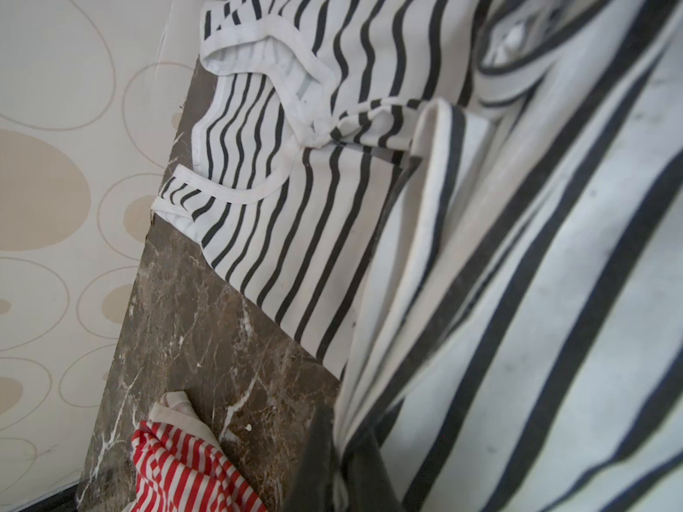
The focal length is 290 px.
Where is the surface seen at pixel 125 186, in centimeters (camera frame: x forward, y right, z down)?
(31.0, -23.5, -7.0)

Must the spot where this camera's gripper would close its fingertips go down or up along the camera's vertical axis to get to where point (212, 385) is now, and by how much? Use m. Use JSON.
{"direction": "down", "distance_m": 0.047}

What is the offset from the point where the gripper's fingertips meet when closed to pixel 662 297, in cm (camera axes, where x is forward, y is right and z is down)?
(-2.6, 7.6, -4.2)

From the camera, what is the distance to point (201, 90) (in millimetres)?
259

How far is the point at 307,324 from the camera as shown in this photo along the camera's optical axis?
6.62 inches

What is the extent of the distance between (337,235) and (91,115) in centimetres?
27.8

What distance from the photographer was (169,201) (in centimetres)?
23.5

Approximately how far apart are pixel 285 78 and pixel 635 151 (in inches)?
6.92

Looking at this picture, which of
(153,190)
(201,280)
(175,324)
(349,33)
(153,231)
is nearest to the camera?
(349,33)

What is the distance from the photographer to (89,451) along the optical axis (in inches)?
14.81

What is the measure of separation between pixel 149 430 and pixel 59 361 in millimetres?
242

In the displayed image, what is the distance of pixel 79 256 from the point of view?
0.309 meters

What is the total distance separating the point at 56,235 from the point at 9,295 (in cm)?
7.0

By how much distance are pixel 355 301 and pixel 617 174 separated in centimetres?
10.8

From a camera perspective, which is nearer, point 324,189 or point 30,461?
point 324,189

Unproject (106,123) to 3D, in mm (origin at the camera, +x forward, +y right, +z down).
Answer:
(276, -228, -119)

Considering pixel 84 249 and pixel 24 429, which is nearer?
pixel 84 249

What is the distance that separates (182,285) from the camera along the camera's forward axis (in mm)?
264

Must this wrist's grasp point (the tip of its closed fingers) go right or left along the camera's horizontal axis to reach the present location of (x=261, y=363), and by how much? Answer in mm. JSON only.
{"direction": "left", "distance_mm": 55}

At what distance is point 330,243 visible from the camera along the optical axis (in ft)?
0.529

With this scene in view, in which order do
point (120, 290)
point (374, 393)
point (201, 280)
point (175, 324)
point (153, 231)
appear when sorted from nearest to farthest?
point (374, 393) < point (201, 280) < point (175, 324) < point (153, 231) < point (120, 290)

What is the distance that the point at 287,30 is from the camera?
0.562 ft

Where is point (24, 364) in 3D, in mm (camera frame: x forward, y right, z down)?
(318, -355, 113)

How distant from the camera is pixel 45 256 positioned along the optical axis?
28.9cm

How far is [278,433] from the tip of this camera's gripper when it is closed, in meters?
0.118

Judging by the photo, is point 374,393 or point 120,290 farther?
point 120,290

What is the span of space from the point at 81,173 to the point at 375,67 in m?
0.302
